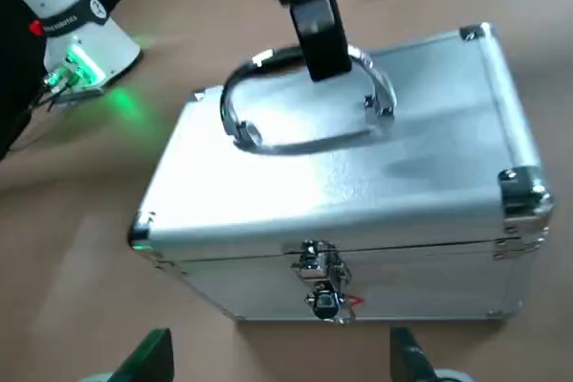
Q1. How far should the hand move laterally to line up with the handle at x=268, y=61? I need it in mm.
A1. Left by 14 mm

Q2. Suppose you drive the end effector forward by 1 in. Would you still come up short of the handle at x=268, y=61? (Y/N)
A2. Y

